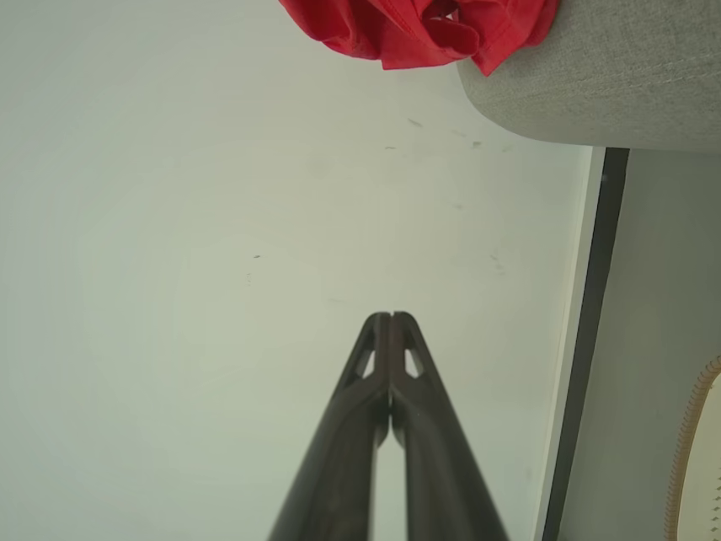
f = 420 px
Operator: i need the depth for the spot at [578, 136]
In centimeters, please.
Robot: 31.8 centimetres.
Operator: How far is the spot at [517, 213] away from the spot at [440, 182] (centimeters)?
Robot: 13.4 centimetres.
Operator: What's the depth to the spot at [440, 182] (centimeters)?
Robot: 61.1 centimetres.
